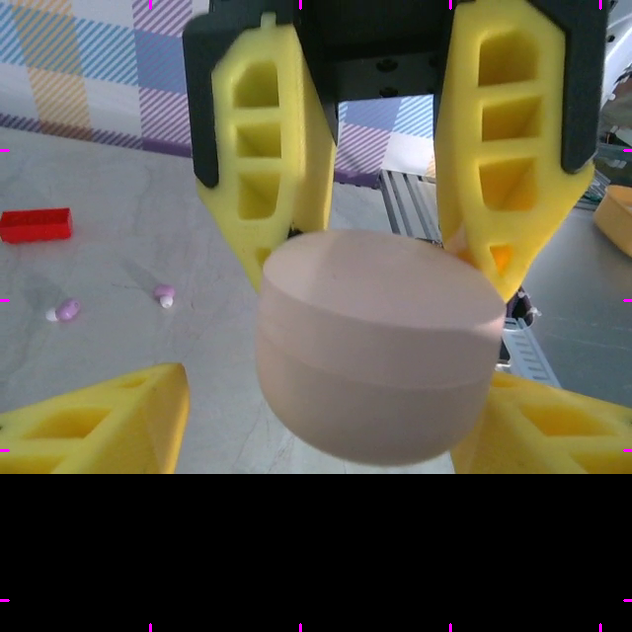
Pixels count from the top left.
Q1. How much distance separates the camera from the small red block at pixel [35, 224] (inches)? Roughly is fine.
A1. approx. 16 inches

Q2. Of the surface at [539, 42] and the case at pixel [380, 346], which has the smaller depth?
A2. the case at pixel [380, 346]

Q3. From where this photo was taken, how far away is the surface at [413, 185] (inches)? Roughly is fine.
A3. approx. 28 inches

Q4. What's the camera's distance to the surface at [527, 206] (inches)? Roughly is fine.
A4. approx. 3 inches

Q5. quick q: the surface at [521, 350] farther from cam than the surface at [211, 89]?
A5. yes

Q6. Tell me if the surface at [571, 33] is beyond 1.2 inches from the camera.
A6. yes

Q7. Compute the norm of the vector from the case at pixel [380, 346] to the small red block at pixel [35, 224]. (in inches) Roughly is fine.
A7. approx. 19 inches

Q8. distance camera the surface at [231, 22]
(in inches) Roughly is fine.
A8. approx. 3 inches

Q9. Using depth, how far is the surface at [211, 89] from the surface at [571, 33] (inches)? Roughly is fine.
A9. approx. 3 inches

